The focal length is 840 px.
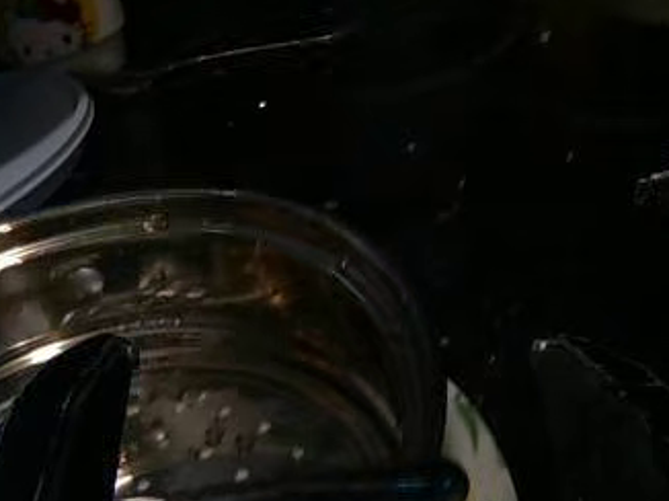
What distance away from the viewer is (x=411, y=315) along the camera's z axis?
0.603 feet

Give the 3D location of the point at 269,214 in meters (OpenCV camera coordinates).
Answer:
(-0.018, -0.010, 0.222)

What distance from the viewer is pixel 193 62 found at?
515 millimetres

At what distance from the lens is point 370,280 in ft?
0.658

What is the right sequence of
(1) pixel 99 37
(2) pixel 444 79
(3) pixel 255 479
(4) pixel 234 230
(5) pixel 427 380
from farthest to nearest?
(1) pixel 99 37 > (2) pixel 444 79 > (4) pixel 234 230 > (3) pixel 255 479 > (5) pixel 427 380

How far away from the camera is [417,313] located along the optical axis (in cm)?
18.2

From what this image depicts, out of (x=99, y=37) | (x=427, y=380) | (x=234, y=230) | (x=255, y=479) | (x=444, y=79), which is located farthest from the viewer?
(x=99, y=37)

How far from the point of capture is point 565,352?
0.104 meters

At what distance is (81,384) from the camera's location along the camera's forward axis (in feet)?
0.292

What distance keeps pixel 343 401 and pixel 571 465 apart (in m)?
0.113

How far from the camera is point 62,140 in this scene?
1.348 ft

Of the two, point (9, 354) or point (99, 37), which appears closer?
point (9, 354)

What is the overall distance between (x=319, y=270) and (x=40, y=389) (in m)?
0.127

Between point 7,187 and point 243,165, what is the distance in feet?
0.357

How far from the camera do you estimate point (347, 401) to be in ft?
0.676

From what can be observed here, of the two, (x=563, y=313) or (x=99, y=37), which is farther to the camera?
(x=99, y=37)

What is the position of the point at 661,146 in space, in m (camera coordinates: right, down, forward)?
(0.120, -0.038, 0.321)

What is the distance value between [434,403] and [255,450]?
70 millimetres

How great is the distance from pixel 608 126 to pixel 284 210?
0.177m

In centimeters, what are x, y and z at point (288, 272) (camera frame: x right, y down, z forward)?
(-1.3, 0.6, 22.0)

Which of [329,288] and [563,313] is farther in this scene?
[563,313]

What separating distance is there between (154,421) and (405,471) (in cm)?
9.7

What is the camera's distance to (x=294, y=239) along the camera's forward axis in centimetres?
21.8
